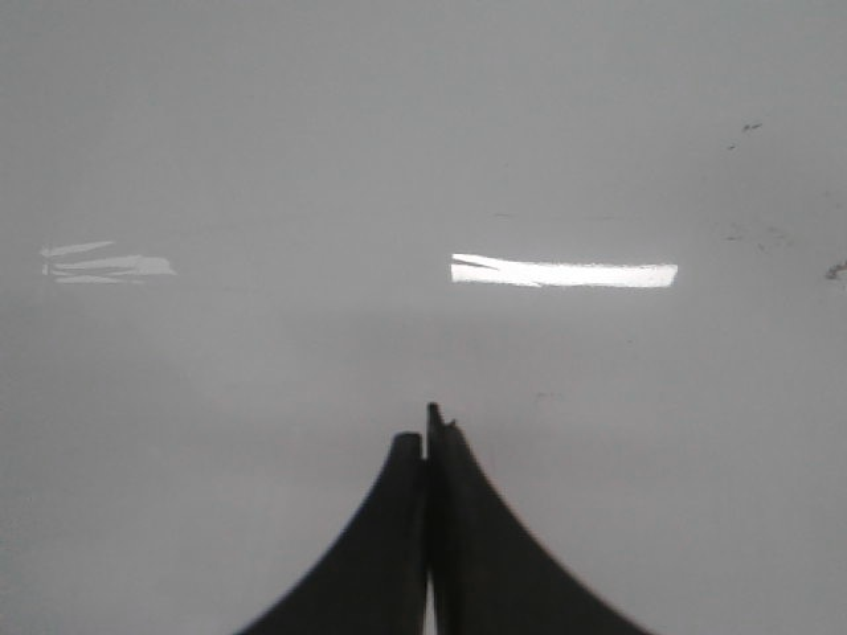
**Shift the hand to face the whiteboard near (x=266, y=132): how much over and up or down? Use centimeters. Digits only. Use signs: + is left and down.**
[+9.2, -3.0]

**Distance from the jaw tips to the whiteboard near (x=266, y=132) along the approach axis? Use centimeters. Digits only.**
28.5

